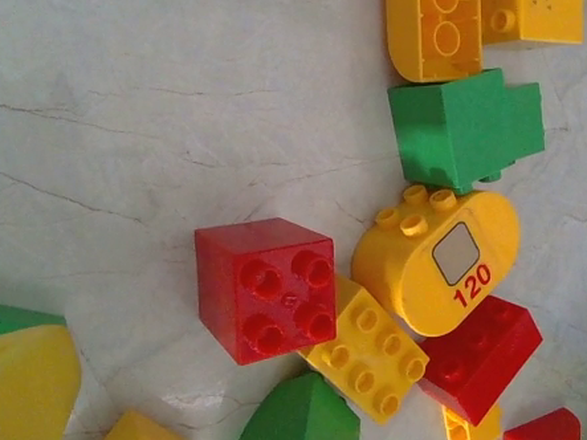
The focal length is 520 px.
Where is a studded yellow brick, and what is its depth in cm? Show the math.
Pixel: (371, 362)
Endpoints: (332, 382), (390, 316)
Span in the image = √((390 − 332)² + (382 − 316)²) = 88 px
Physical span ≈ 3.1 cm
Distance = focal length × physical span ÷ span in the image = 520 × 3.1 ÷ 88 = 18.3 cm
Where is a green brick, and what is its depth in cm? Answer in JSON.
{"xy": [304, 428], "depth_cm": 16.8}
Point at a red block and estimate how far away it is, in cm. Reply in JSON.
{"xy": [265, 272], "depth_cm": 14.3}
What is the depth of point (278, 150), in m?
0.186
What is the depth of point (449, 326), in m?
0.191
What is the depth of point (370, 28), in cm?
20.2
